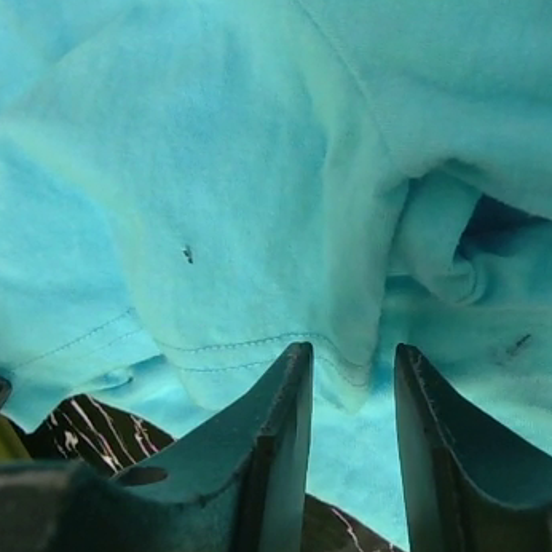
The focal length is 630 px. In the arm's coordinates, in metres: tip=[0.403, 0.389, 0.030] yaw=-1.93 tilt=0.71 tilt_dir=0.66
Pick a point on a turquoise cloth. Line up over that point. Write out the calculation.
Turquoise cloth: at (227, 125)
Where the gripper would land: (351, 360)
Offset right in the picture ≈ -0.028 m
Offset up in the picture ≈ 0.054 m
Picture right, in the arm's axes = (cos(yaw), sin(yaw)) = (cos(-1.93), sin(-1.93)) = (-0.352, -0.936)
Picture up, in the arm's axes = (-sin(yaw), cos(yaw)) = (0.936, -0.352)
Move = offset right * picture right + offset up * picture up = -0.028 * (-0.352, -0.936) + 0.054 * (0.936, -0.352) = (0.060, 0.007) m
Target = tip + move = (0.403, 0.389) + (0.060, 0.007) = (0.463, 0.396) m
Length of the move = sqrt(0.060^2 + 0.007^2) = 0.060 m
Lined up already (within 0.02 m)? 0.060 >= 0.02, so no
